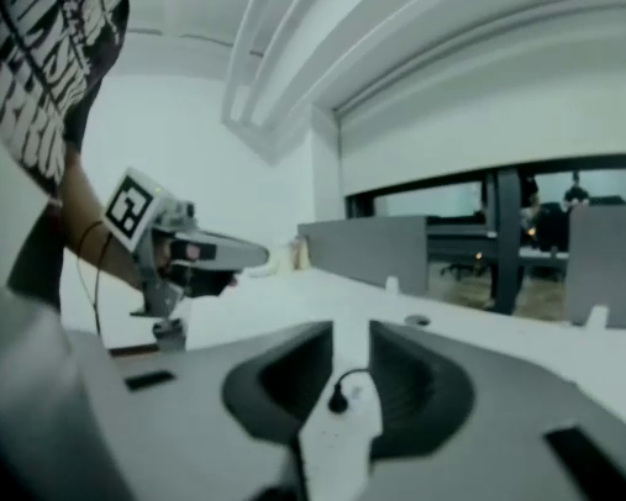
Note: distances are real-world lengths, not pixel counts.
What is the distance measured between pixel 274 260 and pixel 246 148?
1.175 m

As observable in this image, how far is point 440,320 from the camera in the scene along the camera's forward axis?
1.199 ft

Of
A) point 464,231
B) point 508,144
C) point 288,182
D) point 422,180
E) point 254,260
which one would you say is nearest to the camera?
point 254,260

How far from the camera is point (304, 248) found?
39.86 inches

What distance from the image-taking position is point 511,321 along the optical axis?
0.262 metres

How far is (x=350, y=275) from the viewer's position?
2.436 ft

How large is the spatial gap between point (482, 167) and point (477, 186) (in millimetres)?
136

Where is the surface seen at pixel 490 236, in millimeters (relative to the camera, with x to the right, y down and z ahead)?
(642, -39, 491)

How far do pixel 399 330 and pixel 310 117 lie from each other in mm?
1281

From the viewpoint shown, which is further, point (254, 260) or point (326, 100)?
point (326, 100)

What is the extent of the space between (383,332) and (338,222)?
2.216 ft

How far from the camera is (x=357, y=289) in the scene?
646 mm

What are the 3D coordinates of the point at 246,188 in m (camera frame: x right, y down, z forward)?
(-0.625, -0.558, 1.650)

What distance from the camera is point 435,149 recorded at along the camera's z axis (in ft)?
1.911

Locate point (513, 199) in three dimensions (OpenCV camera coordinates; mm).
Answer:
(658, -160, 388)

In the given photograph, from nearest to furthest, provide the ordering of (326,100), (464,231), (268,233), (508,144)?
(508,144) → (464,231) → (326,100) → (268,233)

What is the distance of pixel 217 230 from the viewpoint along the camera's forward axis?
1.573 metres

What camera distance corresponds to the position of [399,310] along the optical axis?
45.4cm

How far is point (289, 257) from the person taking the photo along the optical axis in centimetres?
98.7

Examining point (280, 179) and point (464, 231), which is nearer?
point (464, 231)

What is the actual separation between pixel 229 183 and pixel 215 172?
0.508ft

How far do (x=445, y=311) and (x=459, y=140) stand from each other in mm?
619

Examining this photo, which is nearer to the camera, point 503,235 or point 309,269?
point 503,235
